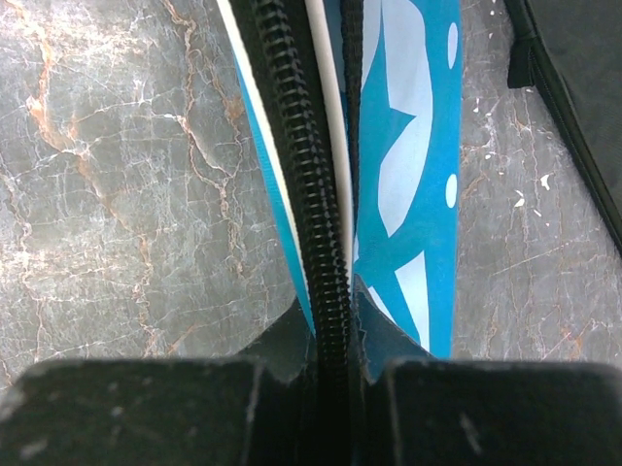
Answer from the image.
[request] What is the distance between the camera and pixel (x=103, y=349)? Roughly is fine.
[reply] About 0.23 meters.
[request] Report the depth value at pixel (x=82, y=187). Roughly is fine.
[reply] About 0.22 meters.
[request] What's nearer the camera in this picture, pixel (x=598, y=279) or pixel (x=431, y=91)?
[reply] Pixel (x=431, y=91).
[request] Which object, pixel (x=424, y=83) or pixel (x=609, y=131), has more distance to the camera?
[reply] Pixel (x=609, y=131).
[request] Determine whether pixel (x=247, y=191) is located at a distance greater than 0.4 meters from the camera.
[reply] No.
